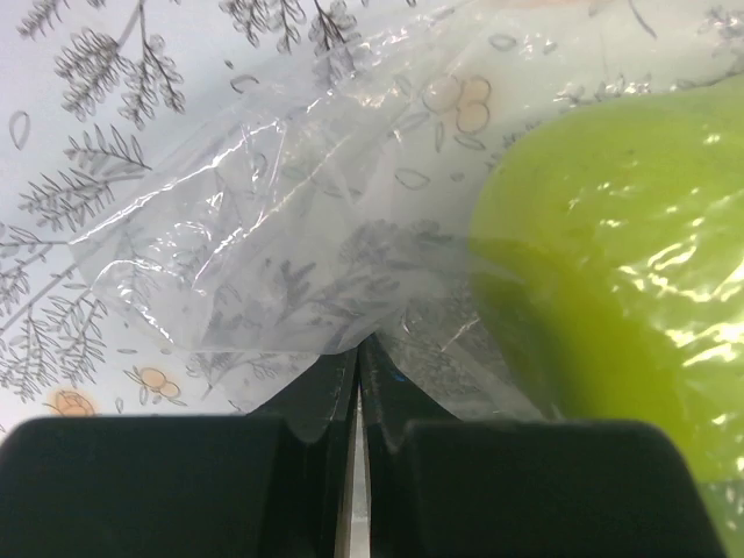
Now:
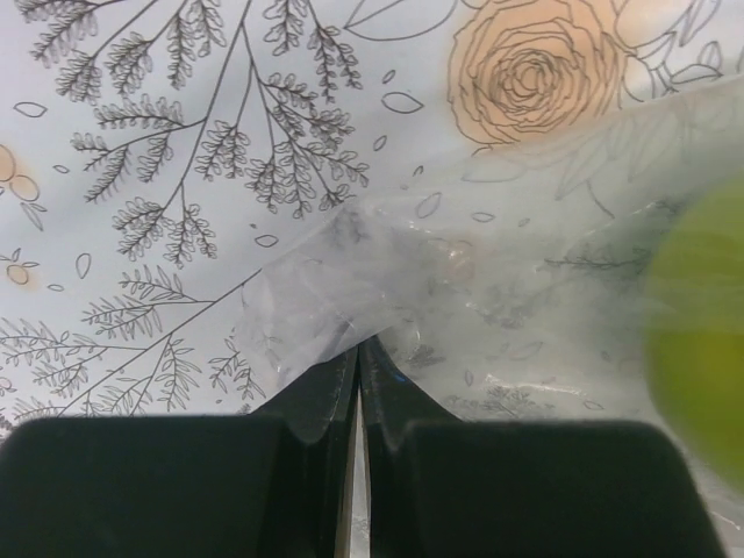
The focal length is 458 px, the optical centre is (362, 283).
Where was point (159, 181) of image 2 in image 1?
[112, 7]
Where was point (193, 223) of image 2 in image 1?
[155, 64]
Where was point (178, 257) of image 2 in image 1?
[137, 113]
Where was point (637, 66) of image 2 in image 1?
out of view
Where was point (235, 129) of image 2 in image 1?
out of view
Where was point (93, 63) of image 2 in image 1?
out of view
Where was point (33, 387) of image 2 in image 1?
out of view
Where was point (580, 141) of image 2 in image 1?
out of view
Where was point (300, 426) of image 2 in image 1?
on the gripper
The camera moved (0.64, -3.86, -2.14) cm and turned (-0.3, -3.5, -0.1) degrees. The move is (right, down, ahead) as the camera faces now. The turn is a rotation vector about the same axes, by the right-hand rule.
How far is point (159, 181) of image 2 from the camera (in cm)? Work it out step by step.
Same point in image 1: (112, 7)
Lens distortion: small
Corrected for the turn = (112, 7) rotated by (0.3, 3.5, 0.1) degrees = (147, 12)
Shift in y = 12 - 181 = -169 px
Pixels from centre = 12 - 283 = -271 px
Depth = (focal length * move down - pixels from centre * move ahead) / shift = (458 * (-3.86) - (-271) * (-2.14)) / (-169) = (-1767.88 - 579.94) / (-169) = -2347.82 / (-169) = 13.9 cm
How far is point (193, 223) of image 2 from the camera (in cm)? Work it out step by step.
Same point in image 1: (155, 64)
Lens distortion: small
Corrected for the turn = (155, 64) rotated by (0.3, 3.5, 0.1) degrees = (188, 66)
Shift in y = 66 - 223 = -157 px
Pixels from centre = 66 - 283 = -217 px
Depth = (focal length * move down - pixels from centre * move ahead) / shift = (458 * (-3.86) - (-217) * (-2.14)) / (-157) = (-1767.88 - 464.38) / (-157) = -2232.26 / (-157) = 14.2 cm
